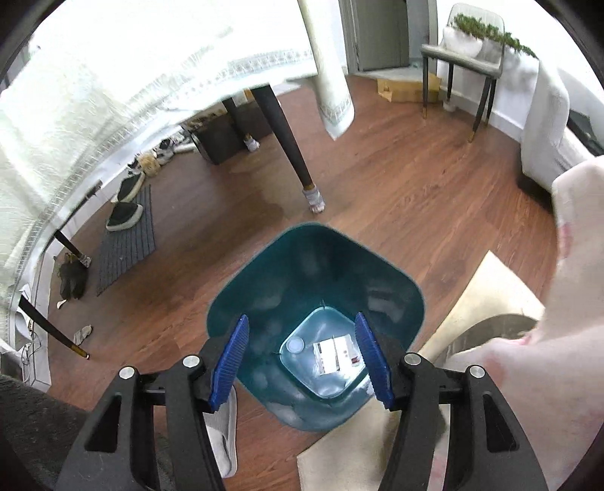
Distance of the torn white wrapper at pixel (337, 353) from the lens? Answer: Depth: 47.5 centimetres.
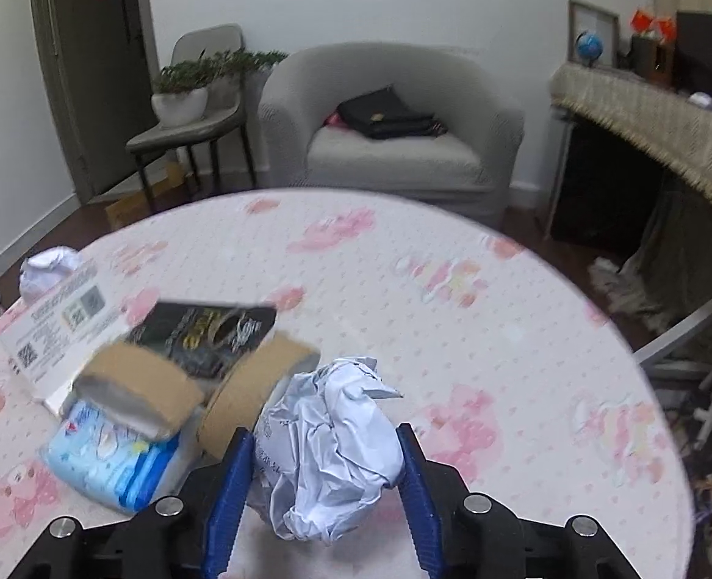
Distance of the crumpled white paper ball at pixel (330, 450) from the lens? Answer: Depth: 9.8 centimetres.
